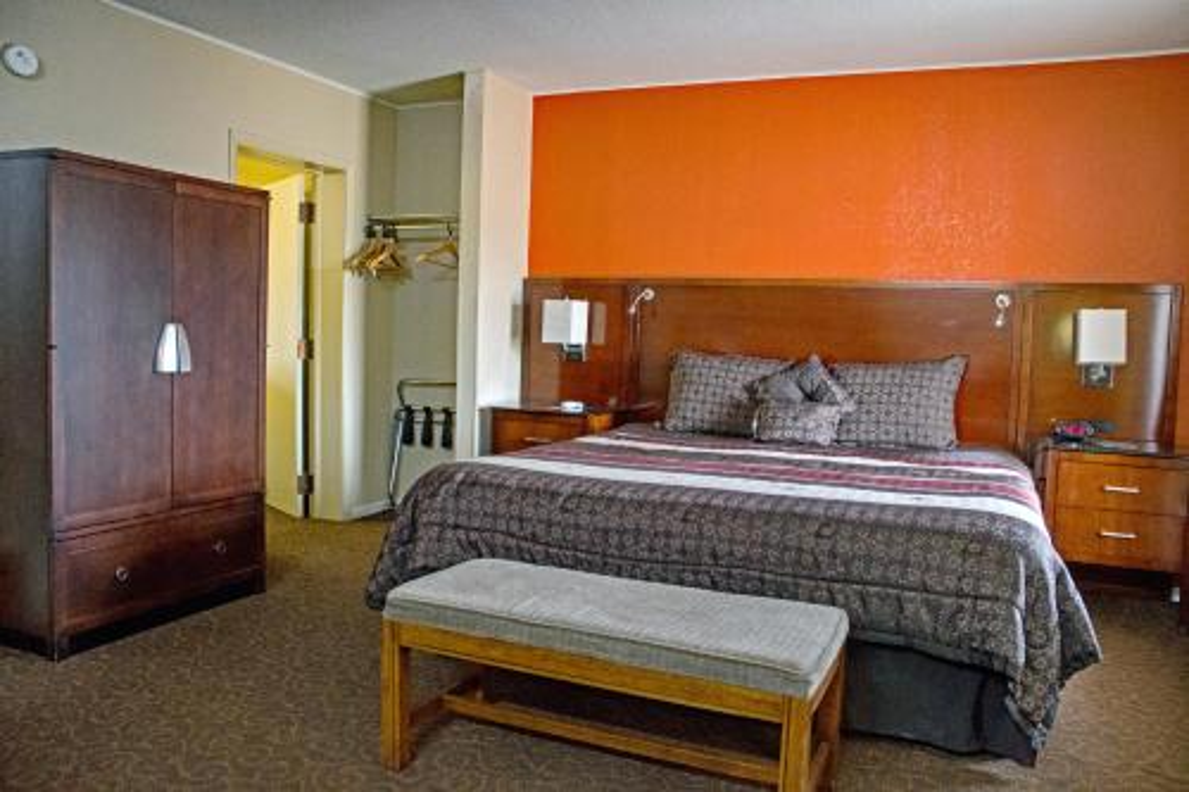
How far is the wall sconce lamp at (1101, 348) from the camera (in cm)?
399.6
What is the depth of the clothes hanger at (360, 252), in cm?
514.8
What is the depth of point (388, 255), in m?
5.230
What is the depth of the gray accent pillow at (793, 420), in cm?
394.5
